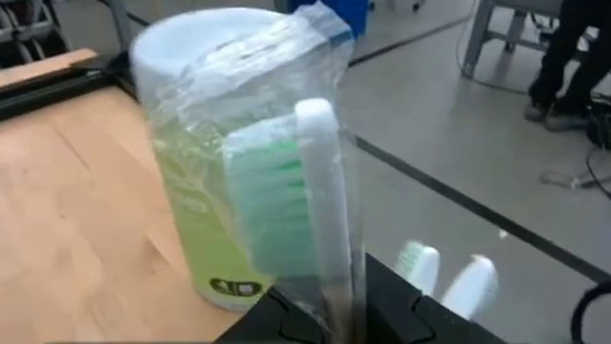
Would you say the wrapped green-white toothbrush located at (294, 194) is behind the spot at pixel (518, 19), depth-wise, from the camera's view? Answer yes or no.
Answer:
no
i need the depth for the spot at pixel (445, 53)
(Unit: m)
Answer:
2.803 metres
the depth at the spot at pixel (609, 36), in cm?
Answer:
175.3 centimetres
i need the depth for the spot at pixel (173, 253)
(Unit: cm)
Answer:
37.8 centimetres
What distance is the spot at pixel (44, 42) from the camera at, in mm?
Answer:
1916 millimetres
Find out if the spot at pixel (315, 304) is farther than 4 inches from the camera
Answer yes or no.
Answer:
no
